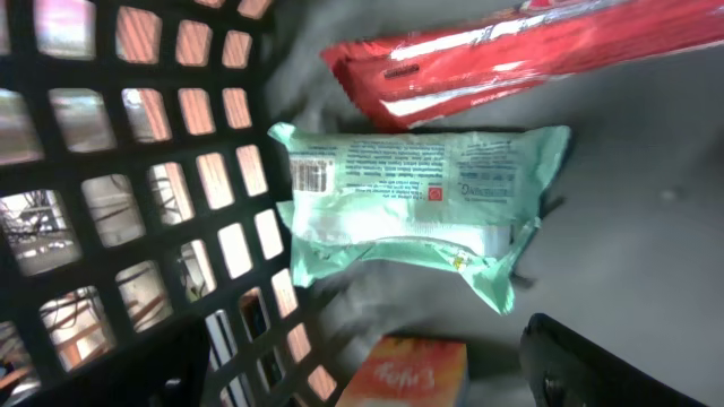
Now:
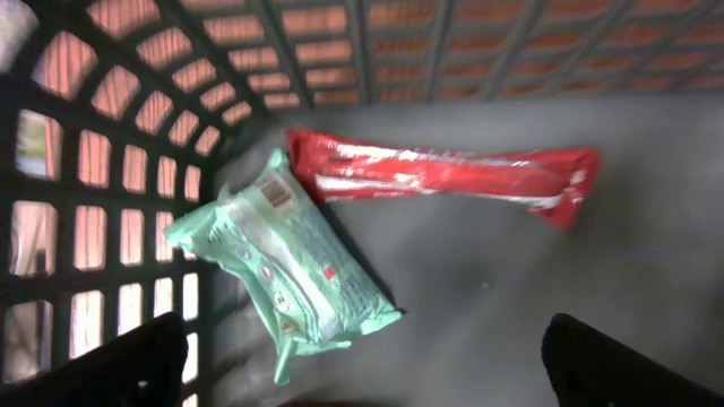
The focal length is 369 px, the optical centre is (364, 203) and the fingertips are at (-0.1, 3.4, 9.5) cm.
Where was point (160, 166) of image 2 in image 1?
[183, 103]
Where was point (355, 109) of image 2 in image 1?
out of view
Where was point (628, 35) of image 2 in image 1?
out of view
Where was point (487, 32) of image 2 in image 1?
out of view
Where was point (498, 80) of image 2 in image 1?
out of view
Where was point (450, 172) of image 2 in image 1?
[595, 32]
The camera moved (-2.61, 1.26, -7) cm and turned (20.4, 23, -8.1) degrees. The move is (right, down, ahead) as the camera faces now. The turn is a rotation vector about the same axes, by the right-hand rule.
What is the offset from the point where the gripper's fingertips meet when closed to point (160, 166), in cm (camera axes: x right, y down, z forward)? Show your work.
In image 1: (183, 103)
Lens distortion: small
With the camera's turn undone = (183, 103) rotated by (-20.4, -23, 8.1) degrees = (-29, 184)
Parallax in x = -29 - 160 = -189 px
Pixels from centre = -29 - 364 = -393 px
Depth = (focal length · move right - pixels from centre · move ahead) / parallax = (369 · (-2.61) - (-393) · (-7)) / (-189) = (-963.09 - 2751) / (-189) = -3714.09 / (-189) = 19.7 cm
Right of the camera ≈ -11.1 cm
Down from the camera ≈ -2.0 cm
Offset = (right, down, depth) - fingertips = (-11.1, -2.0, 19.7) - (-0.1, 3.4, 9.5) = (-11.0, -5.4, 10.2) cm
Would closing now pinch that exact spot? no
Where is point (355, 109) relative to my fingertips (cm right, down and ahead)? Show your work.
In image 1: out of view, so can't triangulate
Estimated depth ≈ 23.5 cm
Right of the camera = (x - centre x) · depth / focal length = (355 - 364) · 23.5 / 369 = -0.6 cm
Down from the camera = (y - centre y) · depth / focal length = (109 - 203) · 23.5 / 369 = -6.0 cm
Offset = (right, down, depth) - fingertips = (-0.6, -6.0, 23.5) - (-0.1, 3.4, 9.5) = (-0.5, -9.4, 14.0) cm
Would closing now pinch that exact spot? no
